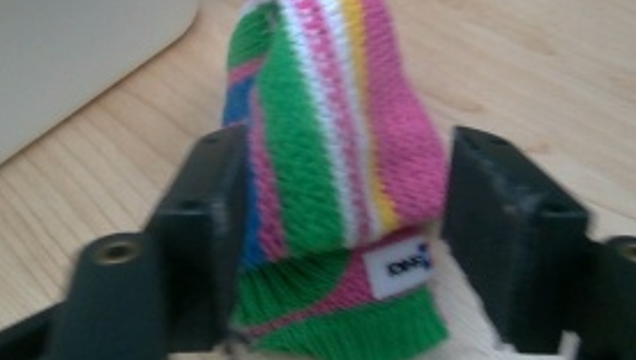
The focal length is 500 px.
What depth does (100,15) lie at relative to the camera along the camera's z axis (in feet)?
0.604

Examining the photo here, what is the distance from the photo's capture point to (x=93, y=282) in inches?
2.44

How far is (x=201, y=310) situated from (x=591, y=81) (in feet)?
0.789

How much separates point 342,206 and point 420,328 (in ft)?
0.190

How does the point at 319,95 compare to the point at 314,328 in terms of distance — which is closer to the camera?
the point at 319,95

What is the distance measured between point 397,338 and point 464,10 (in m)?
0.183

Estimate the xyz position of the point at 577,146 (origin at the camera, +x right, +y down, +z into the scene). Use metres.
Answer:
(0.117, -0.015, 0.229)

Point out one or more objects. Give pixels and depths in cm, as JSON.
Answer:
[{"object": "striped knitted sock", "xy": [330, 155], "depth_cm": 13.6}]

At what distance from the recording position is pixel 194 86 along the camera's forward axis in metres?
0.229

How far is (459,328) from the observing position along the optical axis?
0.606 feet

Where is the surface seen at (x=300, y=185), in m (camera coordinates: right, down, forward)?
(-0.004, 0.001, 0.124)

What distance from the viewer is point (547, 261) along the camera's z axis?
0.076 metres

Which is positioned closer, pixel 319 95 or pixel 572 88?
pixel 319 95

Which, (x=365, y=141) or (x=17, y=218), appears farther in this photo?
(x=17, y=218)

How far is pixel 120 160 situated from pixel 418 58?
148 mm

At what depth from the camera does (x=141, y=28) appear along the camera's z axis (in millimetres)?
210

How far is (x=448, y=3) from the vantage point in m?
0.271

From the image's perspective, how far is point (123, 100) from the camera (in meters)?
0.222
